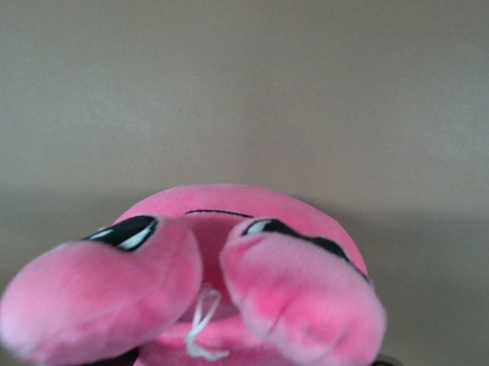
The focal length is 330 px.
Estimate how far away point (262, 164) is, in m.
0.268
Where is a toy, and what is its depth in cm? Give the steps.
Location: (238, 288)
Endpoints: (3, 295), (375, 295)
Span in pixels = 375 - 3 = 372 px
True span ≈ 10.4 cm
Depth = focal length * true span / span in pixels = 330 * 10.4 / 372 = 9.2 cm
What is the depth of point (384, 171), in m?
0.264
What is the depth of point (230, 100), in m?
0.262
